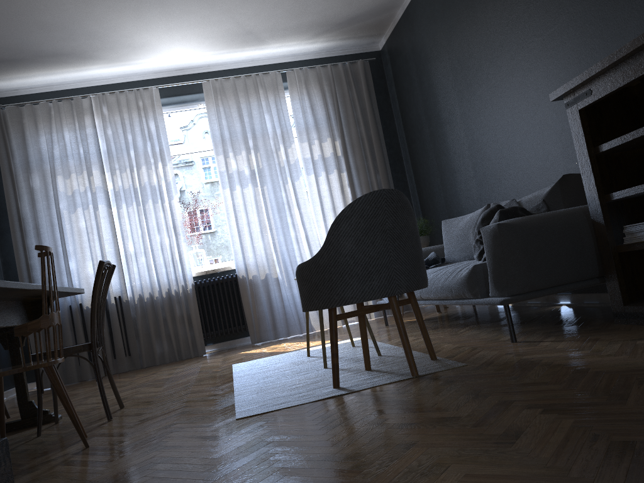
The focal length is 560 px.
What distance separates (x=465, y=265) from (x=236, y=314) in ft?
10.2

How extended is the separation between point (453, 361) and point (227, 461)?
4.07 ft

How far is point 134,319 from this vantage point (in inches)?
216

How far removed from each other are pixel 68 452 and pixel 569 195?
2777 millimetres

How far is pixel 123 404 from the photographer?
3.29 meters

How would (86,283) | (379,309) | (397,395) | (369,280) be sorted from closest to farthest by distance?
(397,395)
(369,280)
(379,309)
(86,283)

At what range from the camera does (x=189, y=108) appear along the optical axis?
6.12 meters

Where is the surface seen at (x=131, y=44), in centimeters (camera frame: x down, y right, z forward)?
(-192, -177, 520)

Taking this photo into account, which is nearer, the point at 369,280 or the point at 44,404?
the point at 369,280

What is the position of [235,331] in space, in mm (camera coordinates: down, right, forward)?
(831, -883, 5696)

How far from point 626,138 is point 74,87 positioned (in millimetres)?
5235

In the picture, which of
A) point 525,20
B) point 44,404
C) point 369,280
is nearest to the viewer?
point 369,280

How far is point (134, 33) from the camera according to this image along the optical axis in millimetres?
5002

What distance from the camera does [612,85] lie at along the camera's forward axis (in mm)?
2418

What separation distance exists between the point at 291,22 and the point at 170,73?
1.45m

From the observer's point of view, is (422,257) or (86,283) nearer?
(422,257)

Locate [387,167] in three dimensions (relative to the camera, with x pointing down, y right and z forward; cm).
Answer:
(-90, 71, 606)

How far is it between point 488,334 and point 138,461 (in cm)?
203

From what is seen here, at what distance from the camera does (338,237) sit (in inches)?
93.3

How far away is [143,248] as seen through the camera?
5551 mm

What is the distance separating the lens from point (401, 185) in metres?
6.25

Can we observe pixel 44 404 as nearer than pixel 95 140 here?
Yes

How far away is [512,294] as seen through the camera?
2717 mm
